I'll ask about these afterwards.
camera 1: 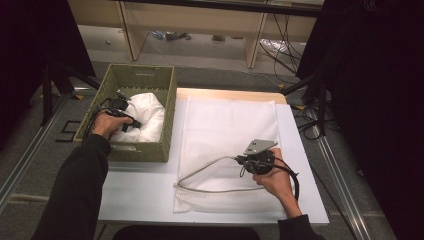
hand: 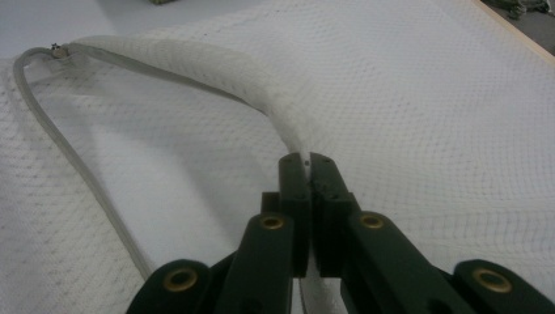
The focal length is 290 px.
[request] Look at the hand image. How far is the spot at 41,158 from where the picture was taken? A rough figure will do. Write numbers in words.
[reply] one hundred eighty millimetres
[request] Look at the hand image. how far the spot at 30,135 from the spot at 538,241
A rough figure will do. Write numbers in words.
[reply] three hundred sixty-three millimetres
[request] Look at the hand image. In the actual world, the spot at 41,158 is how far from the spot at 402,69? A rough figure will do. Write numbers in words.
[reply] two hundred ninety-seven millimetres
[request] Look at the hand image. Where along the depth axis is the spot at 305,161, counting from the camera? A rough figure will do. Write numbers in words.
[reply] one hundred eleven millimetres
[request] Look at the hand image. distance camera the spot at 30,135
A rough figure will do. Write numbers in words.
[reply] one hundred eighty-five millimetres
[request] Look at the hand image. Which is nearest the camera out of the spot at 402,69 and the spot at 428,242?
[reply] the spot at 428,242
